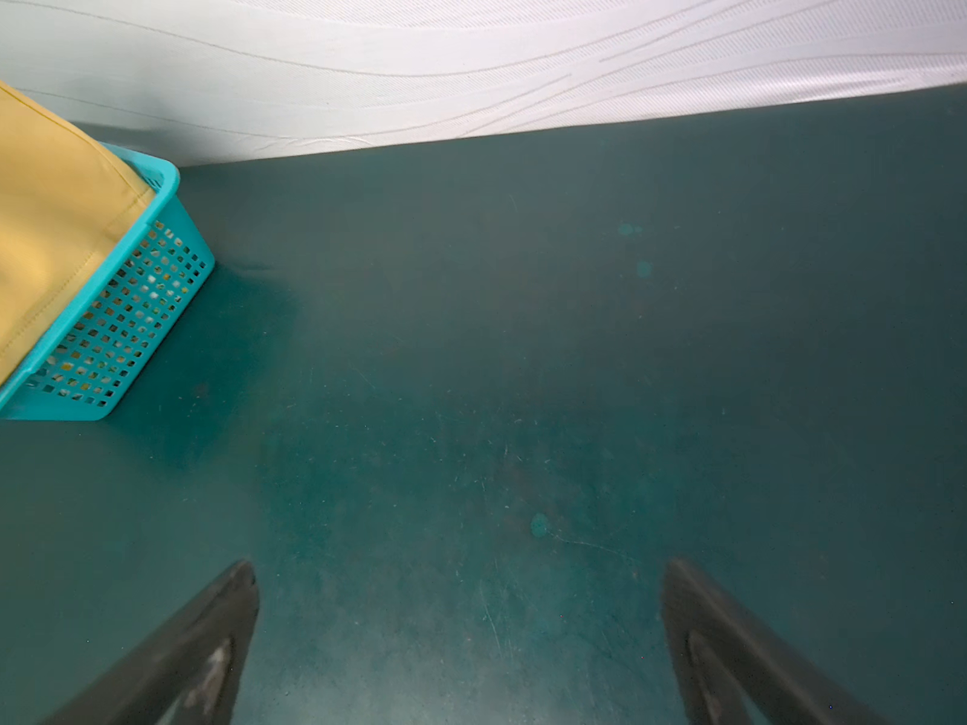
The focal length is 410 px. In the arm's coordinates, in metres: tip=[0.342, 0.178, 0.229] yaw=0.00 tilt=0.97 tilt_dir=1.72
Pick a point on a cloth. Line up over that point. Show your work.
Cloth: pixel (8, 205)
Spot straight below the gripper: (518, 581)
Gap right in the picture: about -0.369 m
Gap up in the picture: about 0.248 m
Picture right, in the arm's axes = (cos(yaw), sin(yaw)) = (cos(0.00), sin(0.00)) = (1.000, 0.000)
Picture up, in the arm's axes = (-sin(yaw), cos(yaw)) = (0.000, 1.000)
Move = gap right * picture right + gap up * picture up = -0.369 * (1.000, 0.000) + 0.248 * (0.000, 1.000) = (-0.369, 0.248) m
Goal = tip + move = (0.342, 0.178) + (-0.369, 0.248) = (-0.027, 0.426) m
Distance to move = sqrt((-0.369)^2 + 0.248^2) = 0.445 m
Lined up before moving (within 0.02 m)? 0.445 >= 0.02, so no
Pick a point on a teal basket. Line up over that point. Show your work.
Teal basket: pixel (72, 379)
Spot straight below the gripper: (518, 581)
Gap right in the picture: about -0.381 m
Gap up in the picture: about 0.153 m
Picture right, in the arm's axes = (cos(yaw), sin(yaw)) = (cos(0.00), sin(0.00)) = (1.000, 0.000)
Picture up, in the arm's axes = (-sin(yaw), cos(yaw)) = (0.000, 1.000)
Move = gap right * picture right + gap up * picture up = -0.381 * (1.000, 0.000) + 0.153 * (0.000, 1.000) = (-0.381, 0.153) m
Goal = tip + move = (0.342, 0.178) + (-0.381, 0.153) = (-0.039, 0.331) m
Distance to move = sqrt((-0.381)^2 + 0.153^2) = 0.411 m
Lined up before moving (within 0.02 m)? 0.411 >= 0.02, so no
